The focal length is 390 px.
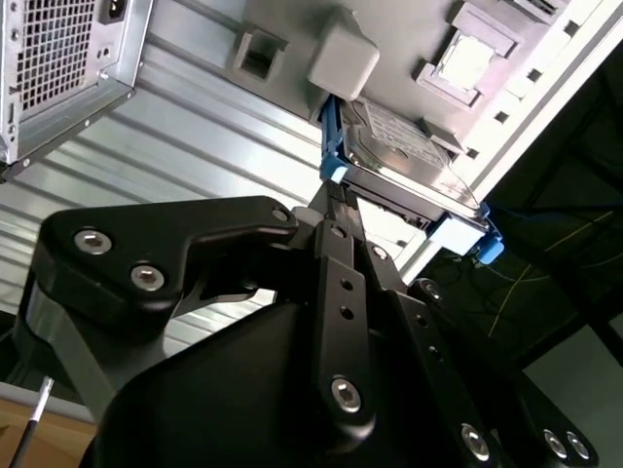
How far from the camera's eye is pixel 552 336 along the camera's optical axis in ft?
5.357

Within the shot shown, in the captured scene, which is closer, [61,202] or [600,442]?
[61,202]

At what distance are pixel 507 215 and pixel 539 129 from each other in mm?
1094

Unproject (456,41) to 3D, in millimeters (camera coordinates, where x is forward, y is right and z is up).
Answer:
(292, 112, 146)

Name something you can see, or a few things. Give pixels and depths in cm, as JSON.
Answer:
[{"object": "disk", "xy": [409, 146], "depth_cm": 26.2}]

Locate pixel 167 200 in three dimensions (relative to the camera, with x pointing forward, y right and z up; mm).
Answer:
(402, -149, 33)

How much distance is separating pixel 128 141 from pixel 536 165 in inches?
48.86

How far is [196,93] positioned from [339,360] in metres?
0.324

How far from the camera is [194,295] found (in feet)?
0.319

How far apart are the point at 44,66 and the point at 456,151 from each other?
29.0 cm

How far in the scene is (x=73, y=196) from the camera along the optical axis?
403mm

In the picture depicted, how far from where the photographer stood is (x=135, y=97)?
1.123ft

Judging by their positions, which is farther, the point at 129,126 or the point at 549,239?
the point at 549,239

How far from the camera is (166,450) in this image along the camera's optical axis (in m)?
0.051

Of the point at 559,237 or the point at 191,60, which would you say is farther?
the point at 559,237

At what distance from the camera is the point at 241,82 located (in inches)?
12.95

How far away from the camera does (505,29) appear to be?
0.287 m

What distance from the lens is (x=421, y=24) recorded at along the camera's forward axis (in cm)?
29.6
